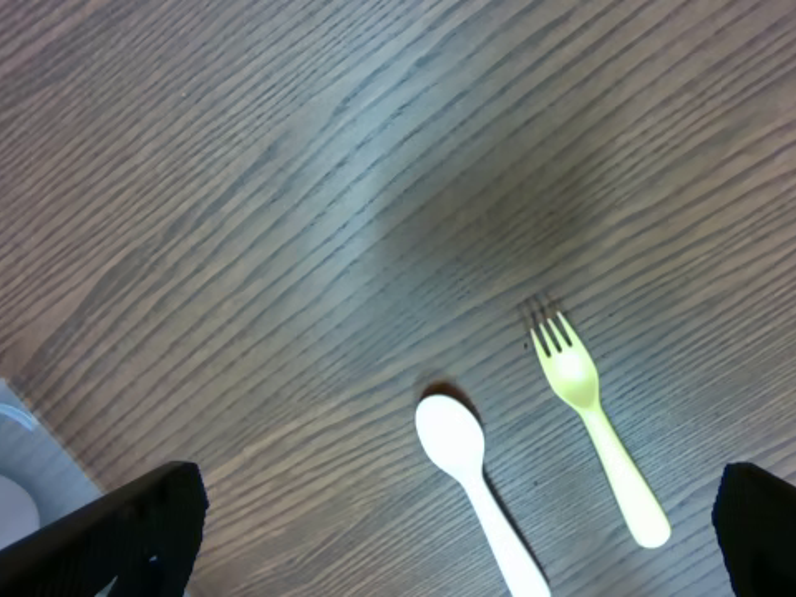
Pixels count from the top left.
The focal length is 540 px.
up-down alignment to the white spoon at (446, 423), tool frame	down 0.11 m
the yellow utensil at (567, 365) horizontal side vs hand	right
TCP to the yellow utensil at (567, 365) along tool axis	0.17 m
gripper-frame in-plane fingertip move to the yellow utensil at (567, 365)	right 0.06 m / down 0.08 m
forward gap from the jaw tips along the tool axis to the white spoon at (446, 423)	0.16 m
